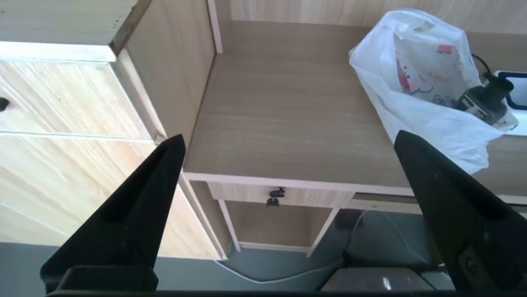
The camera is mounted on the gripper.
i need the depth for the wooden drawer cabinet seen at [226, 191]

~56.6 centimeters

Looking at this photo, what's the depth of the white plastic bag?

~61.5 centimeters

